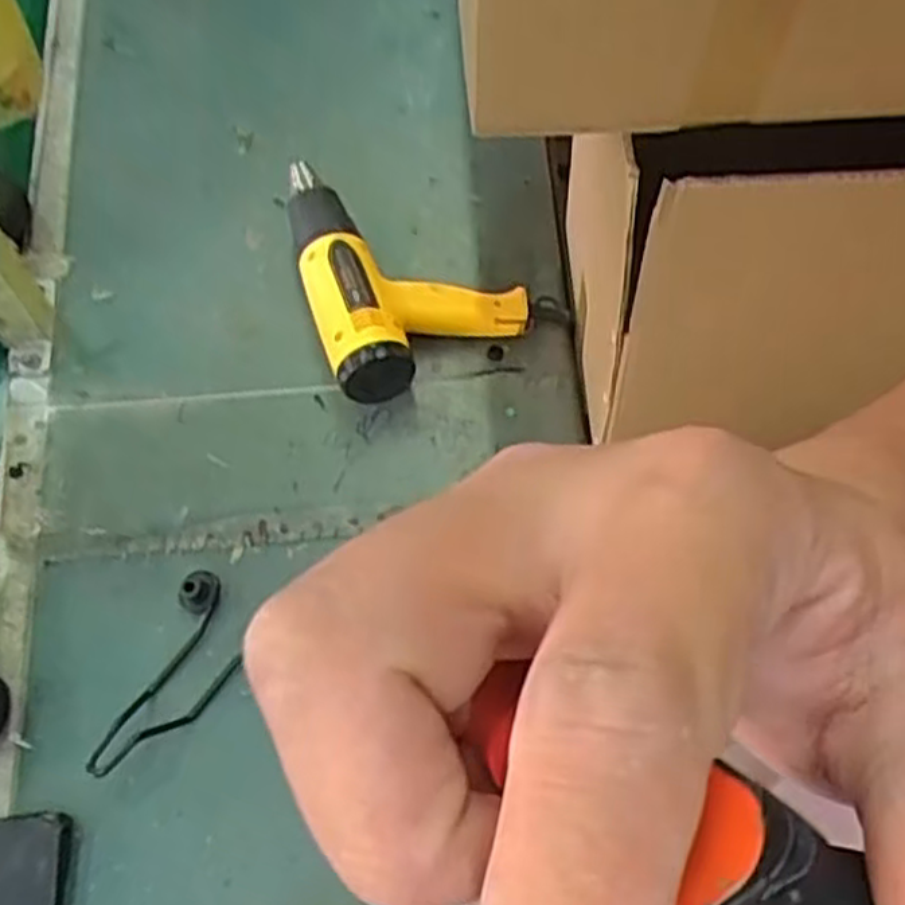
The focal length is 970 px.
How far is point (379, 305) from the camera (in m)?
0.911
